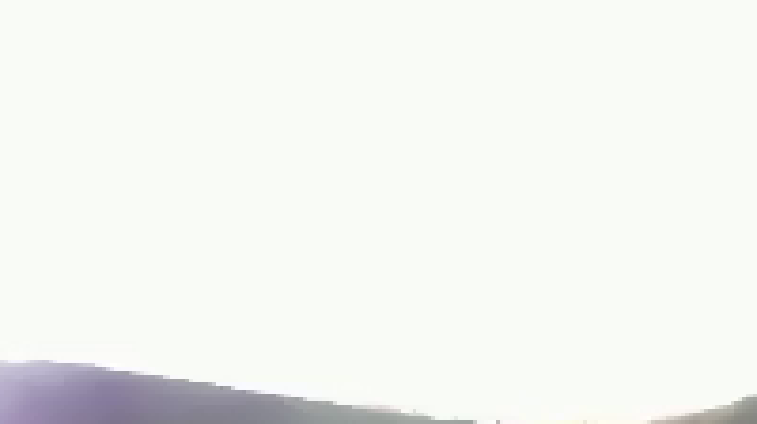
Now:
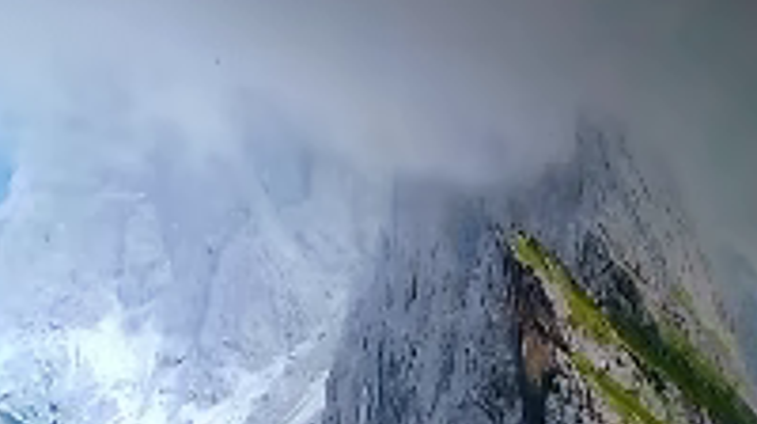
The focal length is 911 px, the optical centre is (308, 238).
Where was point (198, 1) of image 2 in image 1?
out of view
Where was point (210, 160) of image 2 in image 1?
out of view
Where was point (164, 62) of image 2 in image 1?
out of view
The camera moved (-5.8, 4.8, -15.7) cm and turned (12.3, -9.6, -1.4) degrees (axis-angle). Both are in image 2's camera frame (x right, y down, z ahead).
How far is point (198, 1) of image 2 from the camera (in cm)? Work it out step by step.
Match in image 1: out of view, so can't triangulate
Depth by eye ≈ 49.4 cm
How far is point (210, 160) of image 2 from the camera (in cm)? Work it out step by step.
Match in image 1: out of view, so can't triangulate
Depth by eye ≈ 48.0 cm
